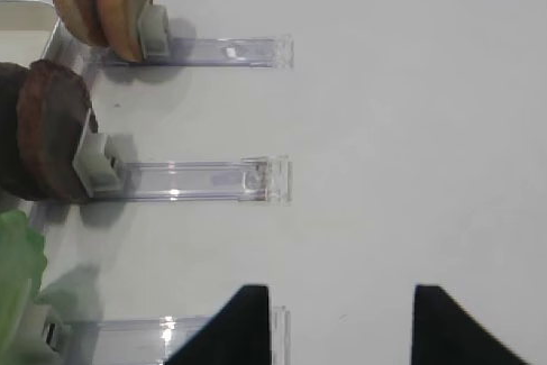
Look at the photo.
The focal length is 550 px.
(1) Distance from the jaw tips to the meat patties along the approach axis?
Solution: 8.2 inches
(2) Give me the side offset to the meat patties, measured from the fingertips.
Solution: 6.8 inches left
